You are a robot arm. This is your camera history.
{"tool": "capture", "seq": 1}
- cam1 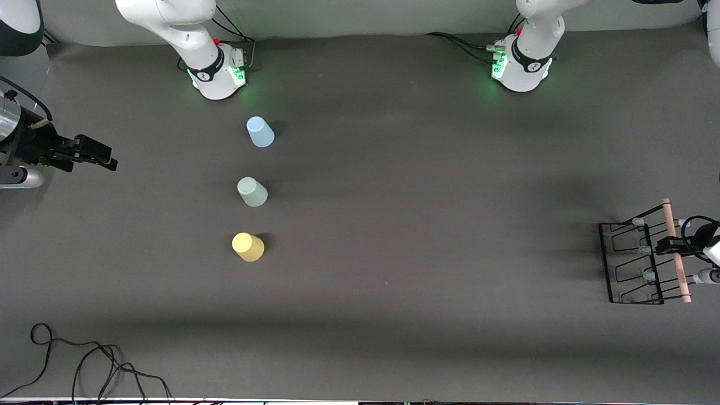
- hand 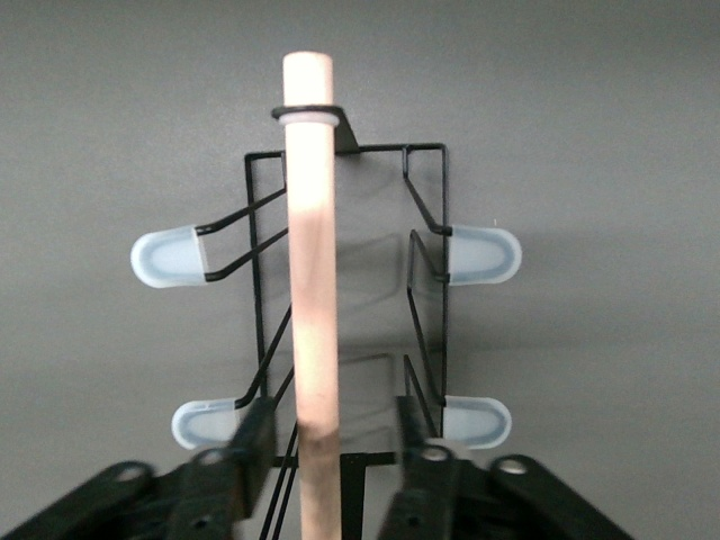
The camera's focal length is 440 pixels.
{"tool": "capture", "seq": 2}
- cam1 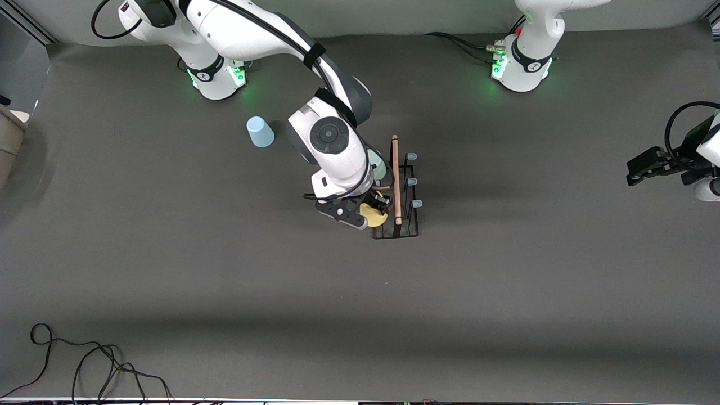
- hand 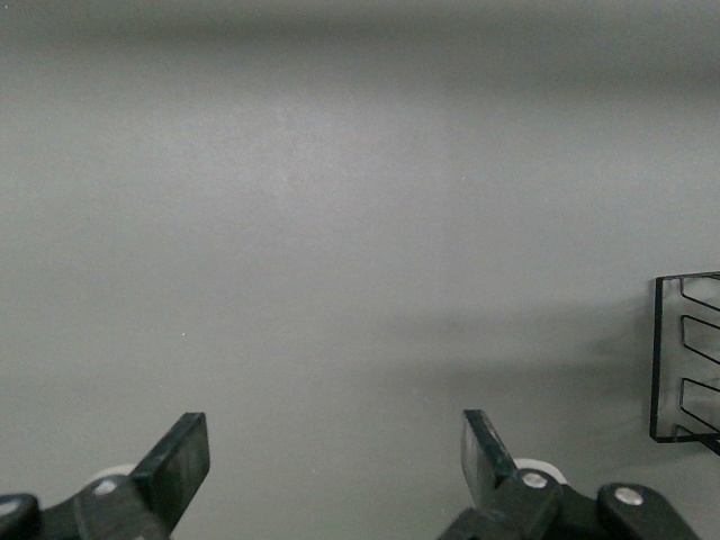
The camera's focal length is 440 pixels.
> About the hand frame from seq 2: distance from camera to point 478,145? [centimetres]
It's about 55.0 cm away.
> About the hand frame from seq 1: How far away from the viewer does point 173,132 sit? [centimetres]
It's 28.9 cm away.
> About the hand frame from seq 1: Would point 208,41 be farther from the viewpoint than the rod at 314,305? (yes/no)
yes
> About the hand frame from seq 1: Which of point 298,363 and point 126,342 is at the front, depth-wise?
That's point 298,363.
